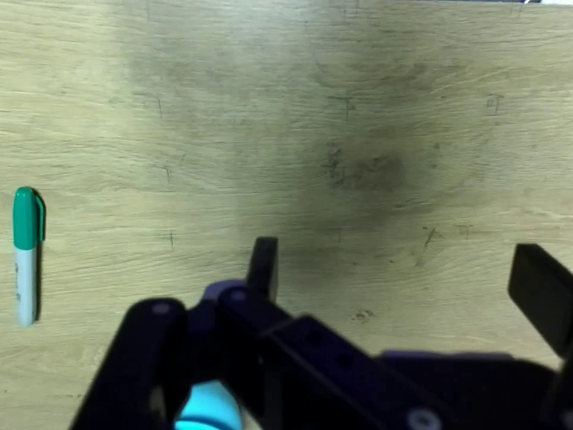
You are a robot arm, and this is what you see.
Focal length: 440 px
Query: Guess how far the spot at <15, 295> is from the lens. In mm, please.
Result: Around 418 mm
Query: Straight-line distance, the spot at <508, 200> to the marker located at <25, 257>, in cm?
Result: Around 42.7 cm
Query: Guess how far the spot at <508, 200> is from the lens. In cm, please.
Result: Around 39.2 cm
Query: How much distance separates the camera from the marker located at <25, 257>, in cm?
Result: Around 38.2 cm
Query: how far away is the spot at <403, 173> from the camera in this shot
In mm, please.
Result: Around 379 mm
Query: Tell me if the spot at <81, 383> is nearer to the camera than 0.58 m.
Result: Yes
